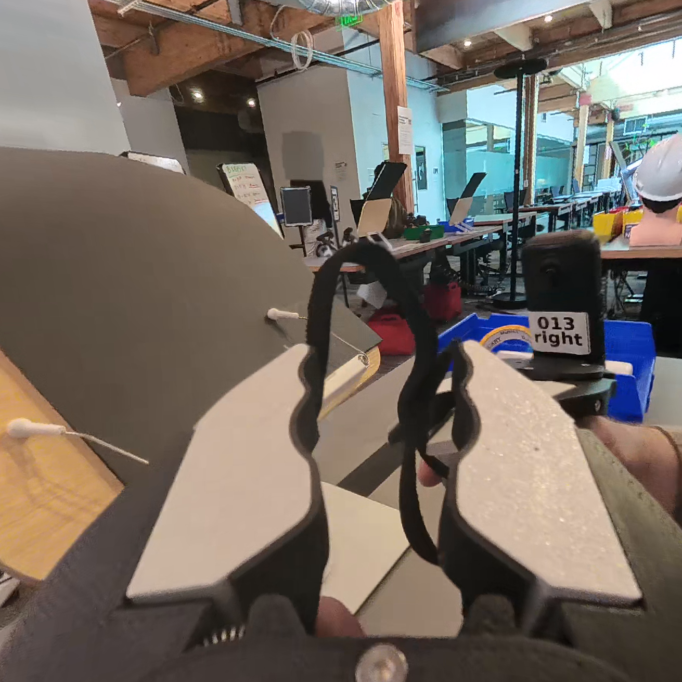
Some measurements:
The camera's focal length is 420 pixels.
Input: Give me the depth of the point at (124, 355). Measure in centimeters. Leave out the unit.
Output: 28.2
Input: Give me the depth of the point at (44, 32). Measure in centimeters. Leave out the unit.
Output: 395.7
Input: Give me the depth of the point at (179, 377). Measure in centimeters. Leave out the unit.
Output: 29.0
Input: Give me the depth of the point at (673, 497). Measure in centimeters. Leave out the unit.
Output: 24.9
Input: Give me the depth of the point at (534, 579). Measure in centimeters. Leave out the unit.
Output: 5.6
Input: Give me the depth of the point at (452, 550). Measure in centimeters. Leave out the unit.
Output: 6.7
